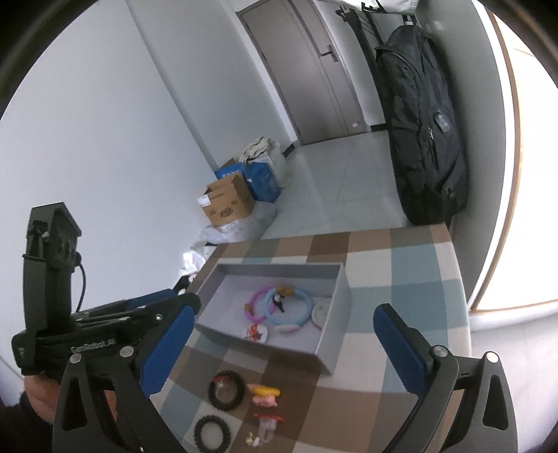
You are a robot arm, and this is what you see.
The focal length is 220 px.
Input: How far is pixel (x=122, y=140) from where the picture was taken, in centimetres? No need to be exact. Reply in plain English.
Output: Looking through the camera, pixel (x=122, y=140) is about 78 cm away.
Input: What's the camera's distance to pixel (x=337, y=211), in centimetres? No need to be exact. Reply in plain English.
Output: Measured from the camera, pixel (x=337, y=211) is 116 cm away.
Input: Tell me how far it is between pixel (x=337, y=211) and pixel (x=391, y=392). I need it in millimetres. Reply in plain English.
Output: The straight-line distance between pixel (x=337, y=211) and pixel (x=391, y=392) is 1080 mm.
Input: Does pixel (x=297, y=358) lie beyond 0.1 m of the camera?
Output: yes
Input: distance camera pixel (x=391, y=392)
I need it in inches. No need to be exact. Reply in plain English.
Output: The z-distance from the camera to pixel (x=391, y=392) is 6 in.
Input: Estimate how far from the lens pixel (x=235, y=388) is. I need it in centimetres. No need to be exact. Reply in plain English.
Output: The distance from the camera to pixel (x=235, y=388) is 20 cm.
